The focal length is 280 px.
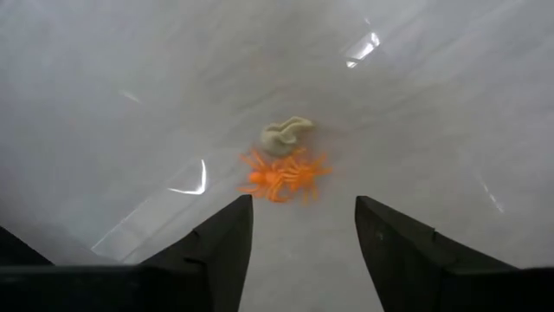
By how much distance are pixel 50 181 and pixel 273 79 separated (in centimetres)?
14.0

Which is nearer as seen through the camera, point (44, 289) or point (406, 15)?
point (44, 289)

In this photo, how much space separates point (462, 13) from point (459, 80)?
2.7cm

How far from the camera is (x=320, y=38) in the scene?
0.122 meters

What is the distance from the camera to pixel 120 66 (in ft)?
0.431

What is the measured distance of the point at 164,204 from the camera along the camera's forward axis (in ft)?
0.523

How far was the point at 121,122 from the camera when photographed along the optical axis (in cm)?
14.2

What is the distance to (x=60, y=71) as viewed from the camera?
134 millimetres

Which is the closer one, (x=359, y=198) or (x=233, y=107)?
(x=359, y=198)

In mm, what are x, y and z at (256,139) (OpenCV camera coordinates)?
(-11, -10, 141)

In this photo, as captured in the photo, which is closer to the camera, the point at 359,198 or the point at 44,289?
the point at 44,289

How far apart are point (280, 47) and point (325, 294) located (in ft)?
0.485

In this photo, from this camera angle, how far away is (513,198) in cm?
14.4

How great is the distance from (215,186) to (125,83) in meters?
0.067

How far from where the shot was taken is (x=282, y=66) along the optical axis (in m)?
0.127

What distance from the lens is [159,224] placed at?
0.540 feet

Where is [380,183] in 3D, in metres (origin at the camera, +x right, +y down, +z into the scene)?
(0.053, 0.013, 0.146)

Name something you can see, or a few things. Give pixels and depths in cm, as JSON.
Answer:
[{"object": "tan skull", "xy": [284, 137], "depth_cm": 13.9}, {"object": "orange spider", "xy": [281, 176], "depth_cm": 14.7}]
